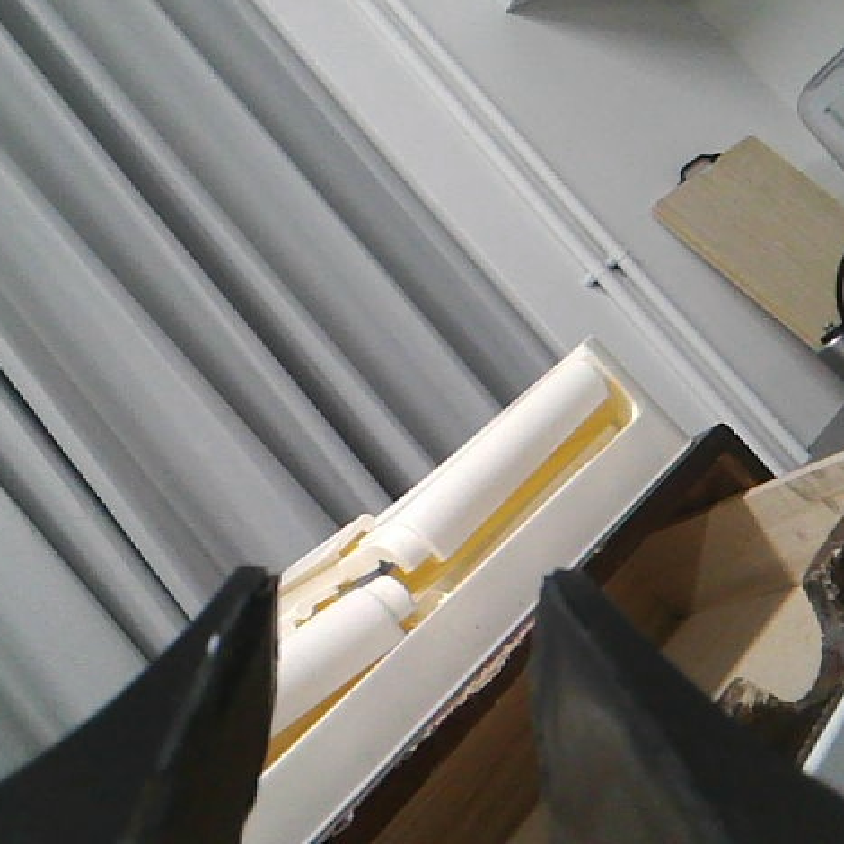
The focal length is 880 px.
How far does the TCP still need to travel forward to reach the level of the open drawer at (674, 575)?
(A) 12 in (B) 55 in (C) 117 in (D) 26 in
A
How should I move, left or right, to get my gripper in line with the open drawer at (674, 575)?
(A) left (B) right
B
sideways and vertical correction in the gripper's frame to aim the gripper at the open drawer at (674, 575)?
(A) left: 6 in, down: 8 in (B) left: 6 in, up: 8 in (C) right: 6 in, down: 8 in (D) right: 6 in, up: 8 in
C
